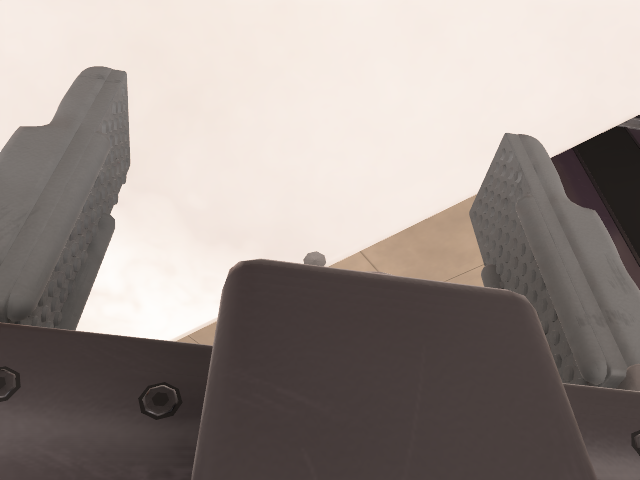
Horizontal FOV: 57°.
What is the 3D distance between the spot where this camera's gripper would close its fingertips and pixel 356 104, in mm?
245

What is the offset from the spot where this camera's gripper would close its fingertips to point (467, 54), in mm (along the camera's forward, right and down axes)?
(211, 93, -91)

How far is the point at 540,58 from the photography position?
0.370 m

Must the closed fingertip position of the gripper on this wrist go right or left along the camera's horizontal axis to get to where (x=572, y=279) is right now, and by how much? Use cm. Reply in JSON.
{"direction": "right", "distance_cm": 5.0}

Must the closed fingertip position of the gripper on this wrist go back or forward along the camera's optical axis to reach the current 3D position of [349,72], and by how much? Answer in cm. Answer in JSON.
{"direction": "forward", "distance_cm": 21.9}

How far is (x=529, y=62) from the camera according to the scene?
0.372m

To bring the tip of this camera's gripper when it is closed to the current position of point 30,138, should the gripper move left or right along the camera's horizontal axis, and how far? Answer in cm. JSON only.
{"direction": "left", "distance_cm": 5.4}

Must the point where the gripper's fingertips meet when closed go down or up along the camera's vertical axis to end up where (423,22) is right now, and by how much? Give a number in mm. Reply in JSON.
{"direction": "up", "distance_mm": 106}

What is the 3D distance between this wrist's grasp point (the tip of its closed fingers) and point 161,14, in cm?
24.1

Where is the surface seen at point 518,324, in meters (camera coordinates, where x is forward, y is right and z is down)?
(0.056, 0.019, 0.008)

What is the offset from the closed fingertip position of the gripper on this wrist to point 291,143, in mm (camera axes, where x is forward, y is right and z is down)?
(255, -18, -43)

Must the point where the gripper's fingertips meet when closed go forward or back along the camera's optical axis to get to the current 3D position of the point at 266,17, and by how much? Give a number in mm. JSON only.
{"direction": "forward", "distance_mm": 195}

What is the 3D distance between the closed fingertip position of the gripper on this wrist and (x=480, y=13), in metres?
0.243

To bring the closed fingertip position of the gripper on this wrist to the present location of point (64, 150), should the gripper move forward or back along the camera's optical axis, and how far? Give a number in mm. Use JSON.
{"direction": "back", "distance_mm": 43}

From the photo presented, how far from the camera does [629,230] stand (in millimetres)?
748

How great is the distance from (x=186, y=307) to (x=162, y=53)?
0.239m

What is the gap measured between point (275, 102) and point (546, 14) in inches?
6.84

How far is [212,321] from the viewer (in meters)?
0.543

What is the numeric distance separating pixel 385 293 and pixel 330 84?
13.46 inches

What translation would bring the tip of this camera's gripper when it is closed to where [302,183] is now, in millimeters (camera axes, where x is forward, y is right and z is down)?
(278, -11, -17)
